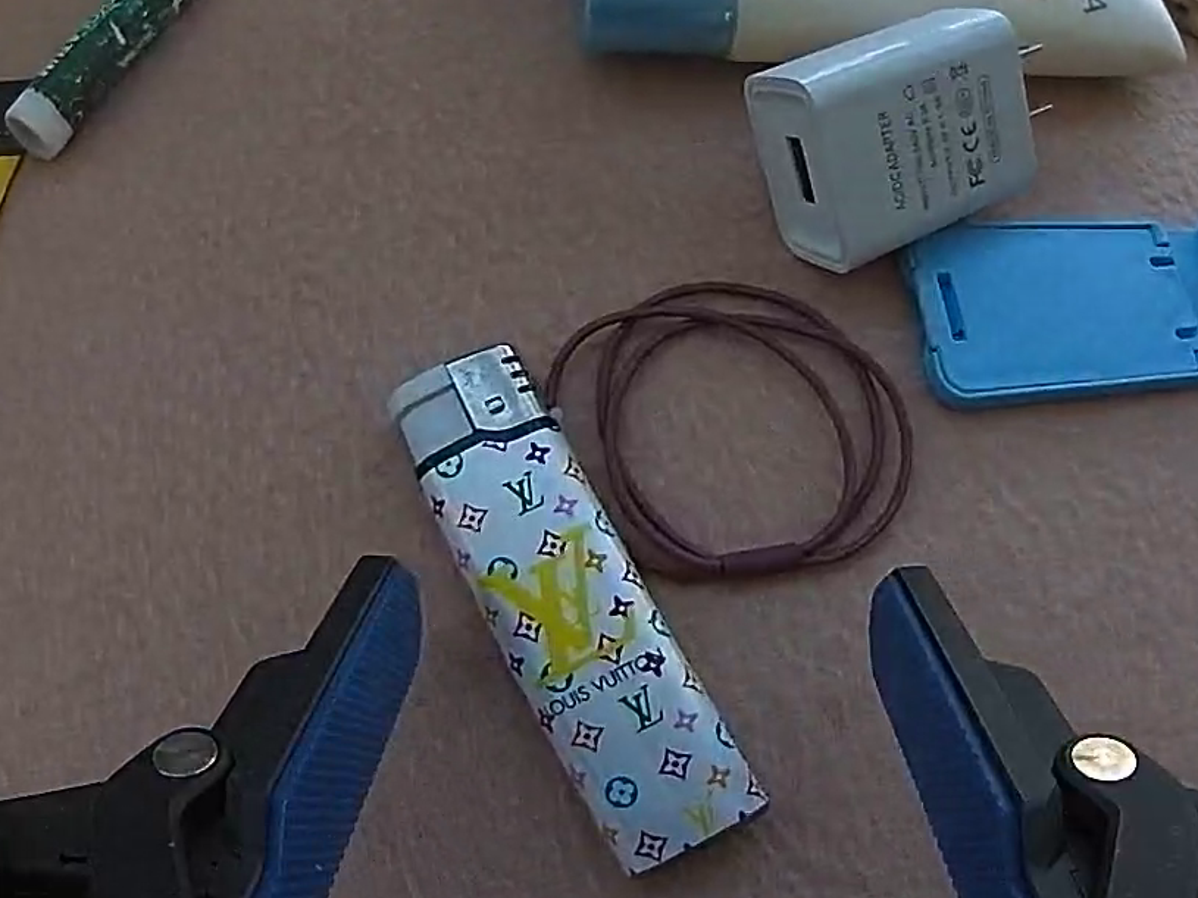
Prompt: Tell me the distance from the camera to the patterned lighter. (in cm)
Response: Approximately 11.5cm.

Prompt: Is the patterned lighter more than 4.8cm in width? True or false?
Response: false

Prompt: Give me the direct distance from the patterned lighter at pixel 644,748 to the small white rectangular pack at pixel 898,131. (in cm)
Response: It comes to 10.5cm.

